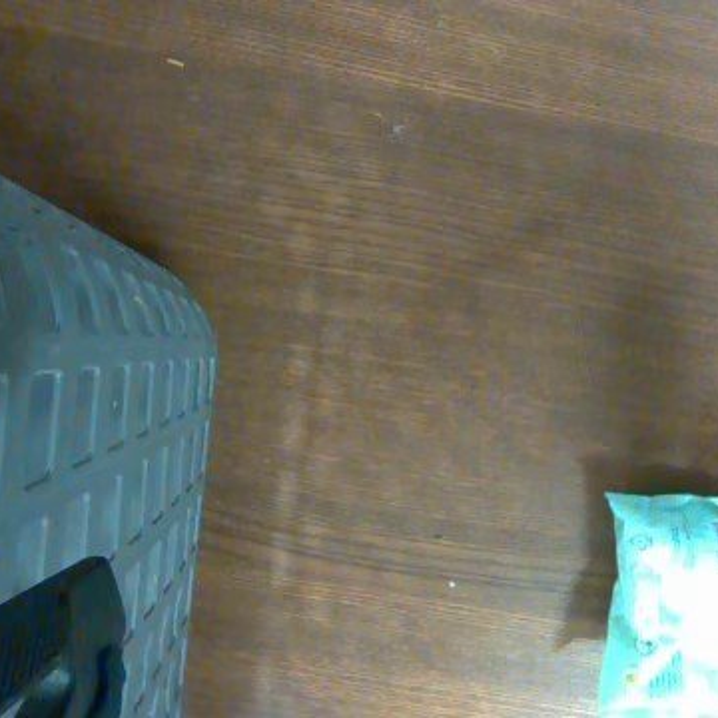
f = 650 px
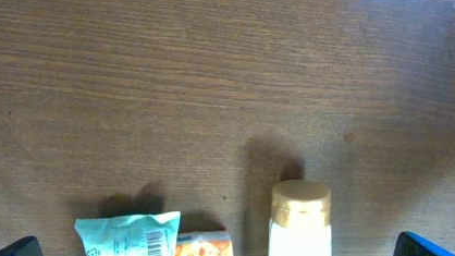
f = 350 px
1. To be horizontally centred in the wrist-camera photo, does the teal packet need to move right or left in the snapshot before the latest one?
left
